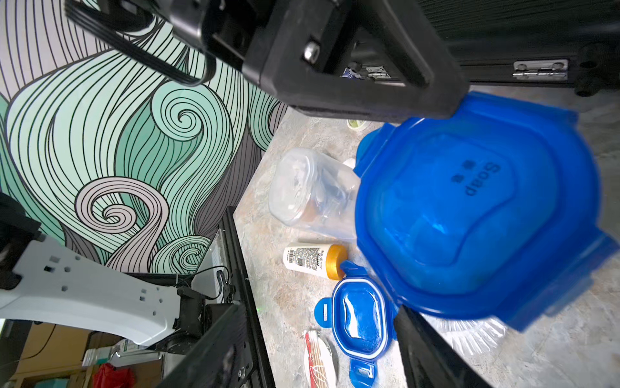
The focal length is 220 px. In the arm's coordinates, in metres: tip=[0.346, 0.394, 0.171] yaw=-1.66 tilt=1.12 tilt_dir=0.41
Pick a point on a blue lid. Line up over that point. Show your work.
Blue lid: at (358, 311)
Going straight down, the gripper lands at: (443, 310)
Offset right in the picture ≈ -0.093 m
Offset up in the picture ≈ -0.002 m
Picture right, in the arm's axes = (cos(yaw), sin(yaw)) = (cos(-1.66), sin(-1.66)) = (-0.089, -0.996)
Picture up, in the arm's axes = (-sin(yaw), cos(yaw)) = (0.996, -0.089)
Move = offset right × picture right + offset up × picture up = -0.093 × (-0.089, -0.996) + (-0.002) × (0.996, -0.089) = (0.006, 0.093) m
Goal = tip + move = (0.346, 0.394) + (0.006, 0.093) = (0.352, 0.487) m
Distance to move = √(0.006² + 0.093²) = 0.093 m
Already lined up (within 0.02 m)? 0.093 ≥ 0.02, so no
